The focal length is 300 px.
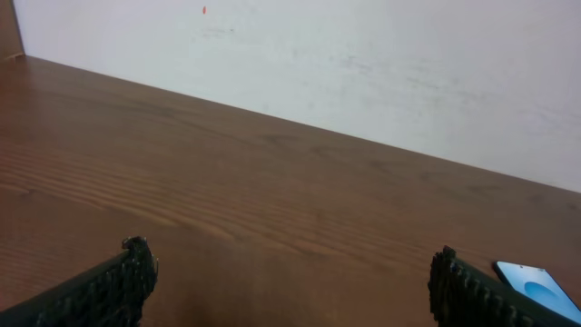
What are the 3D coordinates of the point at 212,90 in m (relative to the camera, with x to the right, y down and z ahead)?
(-0.161, -0.148, 0.593)

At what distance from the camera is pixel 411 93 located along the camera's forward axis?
1.886 feet

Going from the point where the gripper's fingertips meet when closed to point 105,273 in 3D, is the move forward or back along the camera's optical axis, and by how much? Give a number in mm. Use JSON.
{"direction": "back", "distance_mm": 21}

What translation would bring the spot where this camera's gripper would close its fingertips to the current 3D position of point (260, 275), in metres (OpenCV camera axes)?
(-0.031, 0.073, 0.188)

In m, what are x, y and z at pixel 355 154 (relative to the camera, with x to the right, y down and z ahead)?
(0.117, -0.017, 0.554)

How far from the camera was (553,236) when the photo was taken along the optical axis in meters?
0.48

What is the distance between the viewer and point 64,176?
0.33 m

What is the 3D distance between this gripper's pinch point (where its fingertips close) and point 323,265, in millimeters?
233

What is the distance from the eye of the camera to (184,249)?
0.941ft

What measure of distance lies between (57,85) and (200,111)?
0.786 ft

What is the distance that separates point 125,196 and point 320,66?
40.0 centimetres

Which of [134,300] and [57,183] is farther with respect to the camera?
[57,183]

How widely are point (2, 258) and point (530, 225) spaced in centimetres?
68.5

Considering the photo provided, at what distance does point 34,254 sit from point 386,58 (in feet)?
1.85

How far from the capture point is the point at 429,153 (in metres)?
0.64

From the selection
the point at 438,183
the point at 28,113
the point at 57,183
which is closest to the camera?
the point at 57,183

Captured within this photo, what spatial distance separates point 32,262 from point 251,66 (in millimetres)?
444

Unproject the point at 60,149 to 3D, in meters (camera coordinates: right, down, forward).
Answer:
(-0.292, -0.018, 0.366)

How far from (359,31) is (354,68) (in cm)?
6.5

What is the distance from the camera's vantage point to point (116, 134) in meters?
0.42

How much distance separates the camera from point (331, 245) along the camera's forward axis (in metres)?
0.34

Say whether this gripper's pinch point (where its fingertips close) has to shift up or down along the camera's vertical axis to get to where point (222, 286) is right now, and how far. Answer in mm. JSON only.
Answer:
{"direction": "down", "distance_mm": 76}

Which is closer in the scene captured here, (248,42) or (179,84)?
(248,42)

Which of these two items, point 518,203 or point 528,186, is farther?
point 528,186

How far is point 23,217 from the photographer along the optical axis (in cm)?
27.2

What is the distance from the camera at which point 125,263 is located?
0.268 ft

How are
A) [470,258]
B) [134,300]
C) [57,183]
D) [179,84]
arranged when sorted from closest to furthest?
[134,300] < [57,183] < [470,258] < [179,84]
